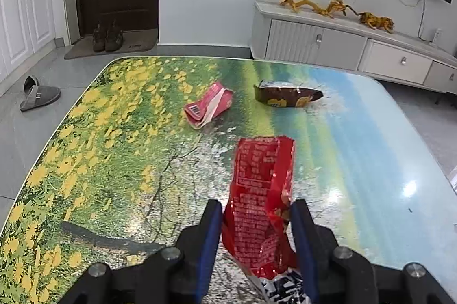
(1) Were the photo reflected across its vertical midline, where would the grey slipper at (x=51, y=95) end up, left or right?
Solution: Right.
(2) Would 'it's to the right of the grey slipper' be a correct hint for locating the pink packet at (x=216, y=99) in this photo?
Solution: Yes.
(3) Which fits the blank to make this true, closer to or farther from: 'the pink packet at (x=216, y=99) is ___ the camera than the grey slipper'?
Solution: Closer to.
